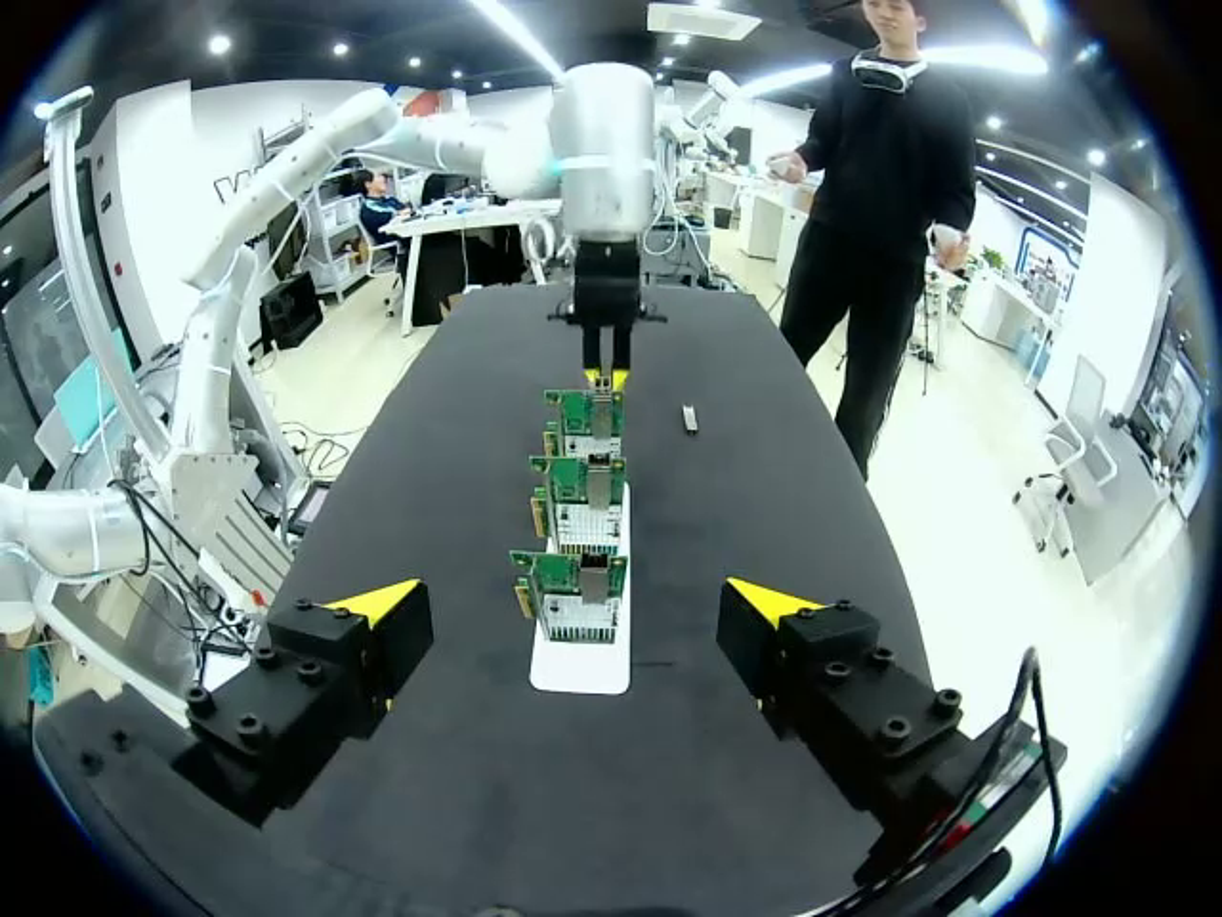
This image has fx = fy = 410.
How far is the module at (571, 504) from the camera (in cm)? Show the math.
Actual span ≈ 6.8 cm
Endpoints: (531, 504), (621, 504)
Span in pixels = 621 - 531 = 90 px
Distance from the camera = focal length · actual span / span in pixels = 410 · 6.8 / 90 = 31.0 cm
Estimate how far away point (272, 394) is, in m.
2.10
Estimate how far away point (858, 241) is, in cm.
79.1
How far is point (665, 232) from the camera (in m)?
2.33
